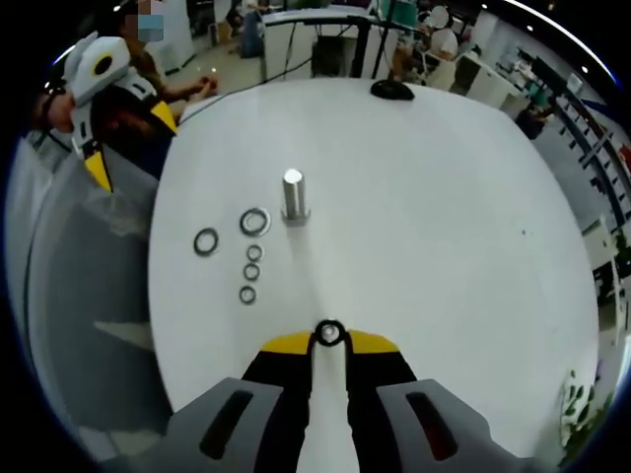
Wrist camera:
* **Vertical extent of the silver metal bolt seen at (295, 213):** 0.068 m
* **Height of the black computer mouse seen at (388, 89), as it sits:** 0.031 m
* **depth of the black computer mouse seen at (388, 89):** 0.352 m
